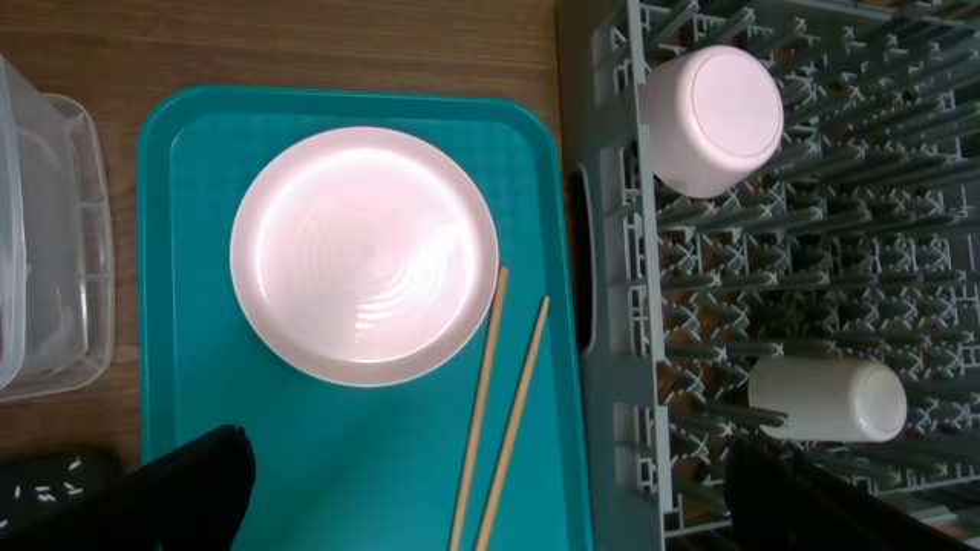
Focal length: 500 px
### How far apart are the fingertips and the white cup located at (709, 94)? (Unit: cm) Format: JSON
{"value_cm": 35.4}

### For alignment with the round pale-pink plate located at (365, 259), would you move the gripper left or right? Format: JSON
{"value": "left"}

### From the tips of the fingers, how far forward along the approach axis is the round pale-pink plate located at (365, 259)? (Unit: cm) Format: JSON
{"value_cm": 26.6}

